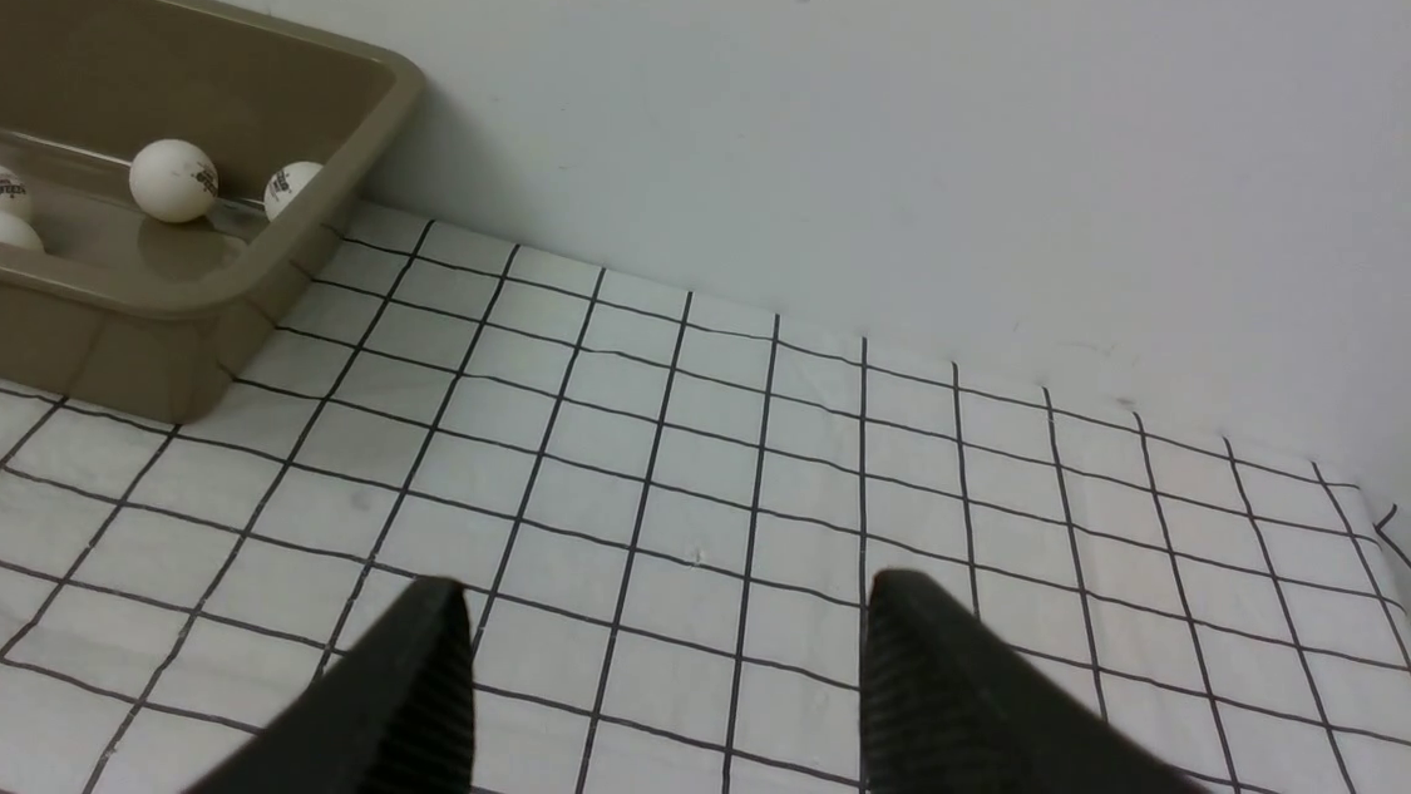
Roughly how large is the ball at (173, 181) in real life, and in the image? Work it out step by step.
Physical span: about 3.9 cm
Edge pixels: (173, 139), (173, 222)
Apparent span = 222 - 139 = 83 px
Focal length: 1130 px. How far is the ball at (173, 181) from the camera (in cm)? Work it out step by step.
Distance from the camera = focal length * physical span / apparent span = 1130 * 3.9 / 83 = 53.1 cm
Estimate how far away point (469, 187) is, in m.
0.594
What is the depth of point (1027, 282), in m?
0.566
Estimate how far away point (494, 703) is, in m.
0.393
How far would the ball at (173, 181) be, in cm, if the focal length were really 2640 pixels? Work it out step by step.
Distance from the camera = focal length * physical span / apparent span = 2640 * 3.9 / 83 = 124.0 cm
